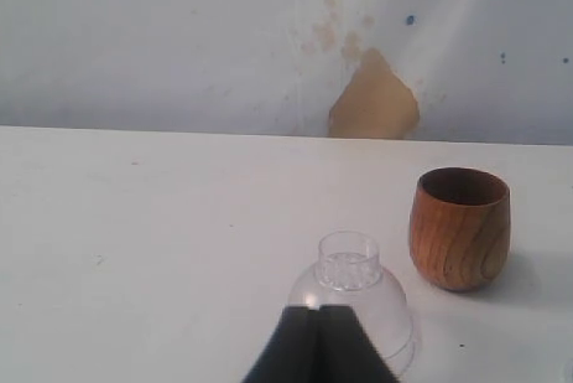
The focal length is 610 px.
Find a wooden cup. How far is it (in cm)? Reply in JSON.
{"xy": [459, 234], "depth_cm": 43.7}
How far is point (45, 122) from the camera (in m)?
0.850
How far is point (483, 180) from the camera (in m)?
0.476
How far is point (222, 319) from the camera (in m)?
0.441
